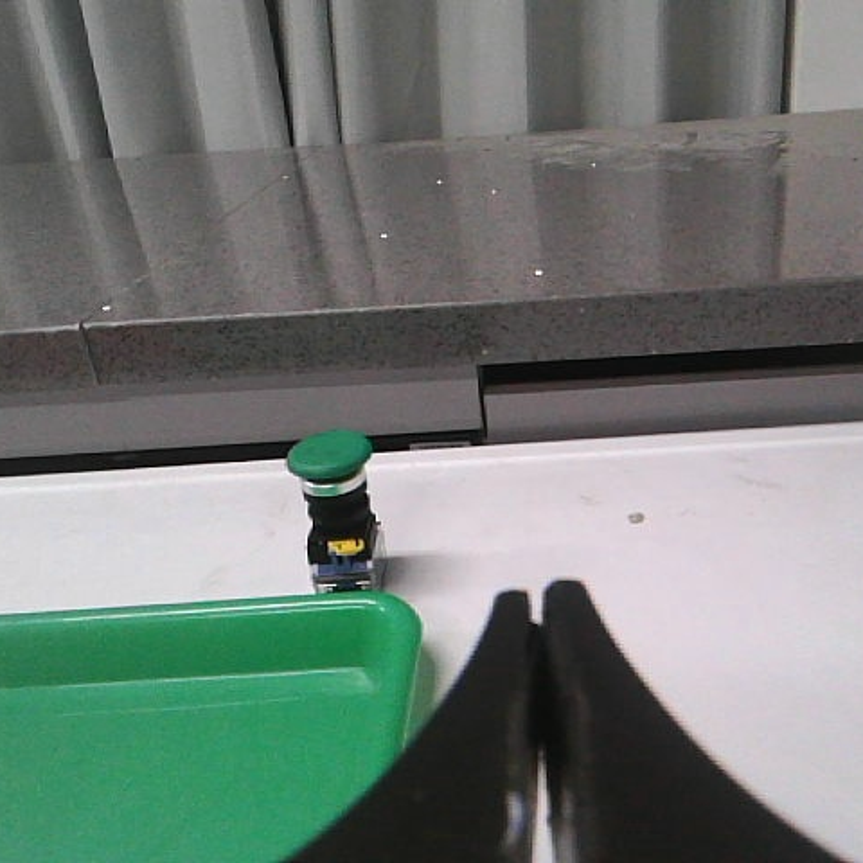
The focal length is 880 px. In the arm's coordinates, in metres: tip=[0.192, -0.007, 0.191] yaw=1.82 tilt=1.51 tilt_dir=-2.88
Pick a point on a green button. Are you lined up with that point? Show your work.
Green button: pixel (335, 453)
Spot straight below the gripper: below the image
Gap right in the image ≈ -0.102 m
Gap up in the image ≈ 0.263 m
Image right, in the arm's axes = (cos(yaw), sin(yaw)) = (cos(1.82), sin(1.82)) = (-0.247, 0.969)
Image up, in the arm's axes = (-sin(yaw), cos(yaw)) = (-0.969, -0.247)
Move = gap right × image right + gap up × image up = -0.102 × (-0.247, 0.969) + 0.263 × (-0.969, -0.247) = (-0.230, -0.164) m
New position = tip + move = (0.192, -0.007) + (-0.230, -0.164) = (-0.038, -0.171) m
Distance to move = √((-0.230)² + (-0.164)²) = 0.282 m
Lined up (within 0.02 m)? 0.282 ≥ 0.02, so no
